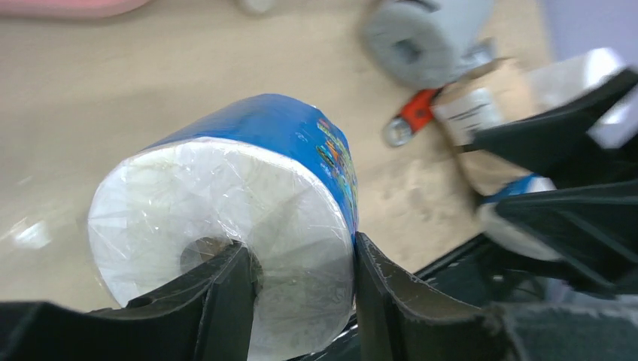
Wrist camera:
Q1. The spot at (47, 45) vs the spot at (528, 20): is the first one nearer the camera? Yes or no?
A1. Yes

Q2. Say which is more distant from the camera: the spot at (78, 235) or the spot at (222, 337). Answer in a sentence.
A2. Comparing the spot at (78, 235) with the spot at (222, 337), the object at greater depth is the spot at (78, 235).

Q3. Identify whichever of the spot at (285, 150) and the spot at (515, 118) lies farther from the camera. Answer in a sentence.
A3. Between the spot at (285, 150) and the spot at (515, 118), the greater distance from the camera belongs to the spot at (515, 118).

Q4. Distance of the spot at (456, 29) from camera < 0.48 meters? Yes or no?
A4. Yes

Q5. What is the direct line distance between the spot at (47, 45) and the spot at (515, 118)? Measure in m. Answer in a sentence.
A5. The straight-line distance between the spot at (47, 45) and the spot at (515, 118) is 0.445 meters.

